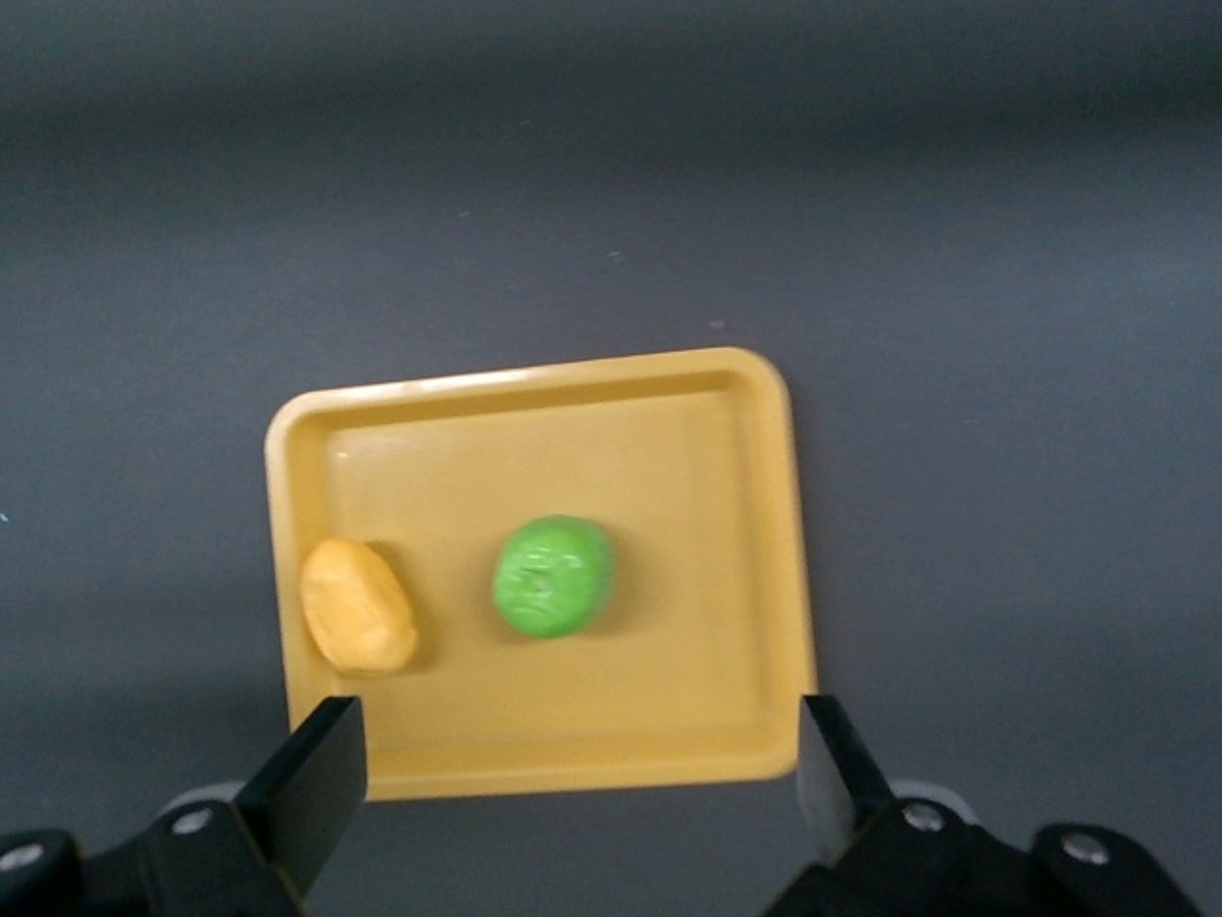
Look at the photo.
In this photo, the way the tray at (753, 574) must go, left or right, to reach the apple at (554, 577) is left.
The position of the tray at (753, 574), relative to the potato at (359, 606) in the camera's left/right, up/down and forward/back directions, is 9.6 inches right, 0.6 inches up and 1.0 inches forward.
